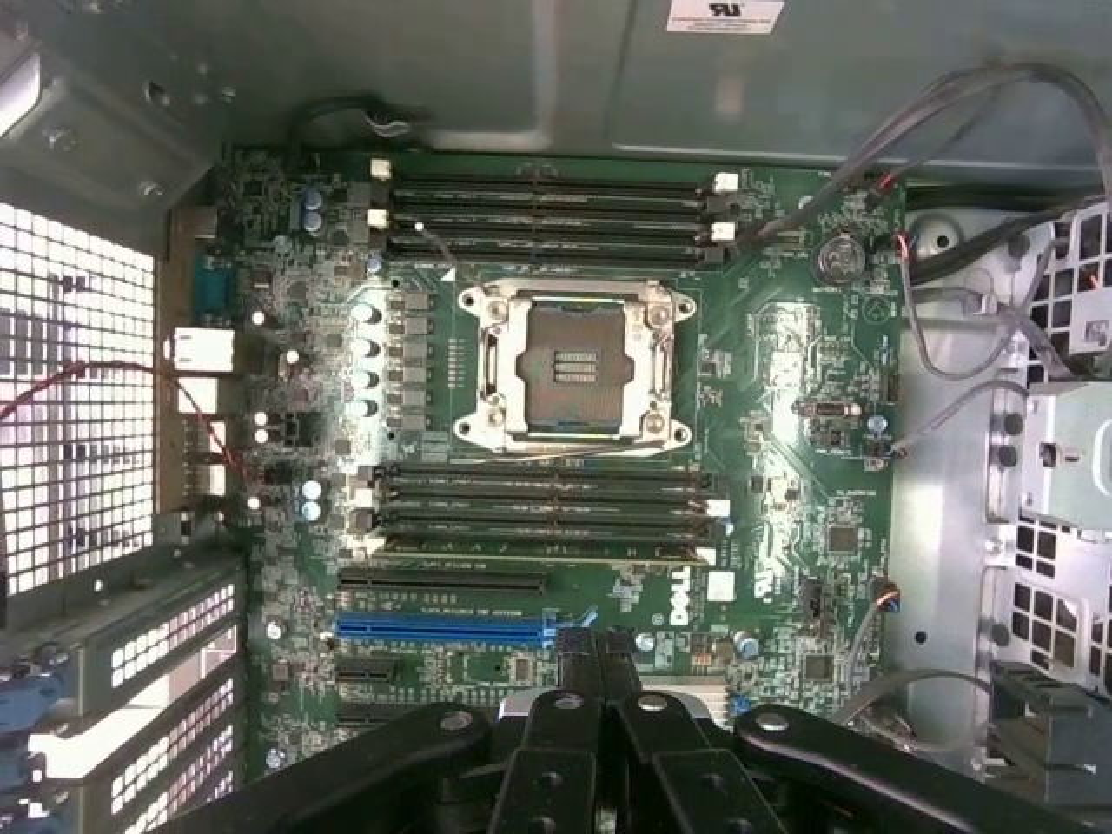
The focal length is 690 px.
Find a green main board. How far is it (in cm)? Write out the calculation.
Location: (774, 339)
Edge pixels: (249, 462), (890, 474)
Size in pixels = √((890 − 249)² + (474 − 462)²) = 641 px
True size ≈ 28.3 cm
Depth = focal length × true size ÷ size in pixels = 690 × 28.3 ÷ 641 = 30.5 cm
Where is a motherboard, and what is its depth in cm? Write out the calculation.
Location: (546, 407)
Edge pixels: (245, 462), (888, 469)
Size in pixels = √((888 − 245)² + (469 − 462)²) = 643 px
True size ≈ 28.3 cm
Depth = focal length × true size ÷ size in pixels = 690 × 28.3 ÷ 643 = 30.4 cm
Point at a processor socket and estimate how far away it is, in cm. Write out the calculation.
Location: (577, 355)
Edge pixels: (478, 365), (671, 370)
Size in pixels = √((671 − 478)² + (370 − 365)²) = 193 px
True size ≈ 8.3 cm
Depth = focal length × true size ÷ size in pixels = 690 × 8.3 ÷ 193 = 29.7 cm
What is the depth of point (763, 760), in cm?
9.2
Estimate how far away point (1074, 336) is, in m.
0.286
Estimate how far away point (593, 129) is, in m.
0.273
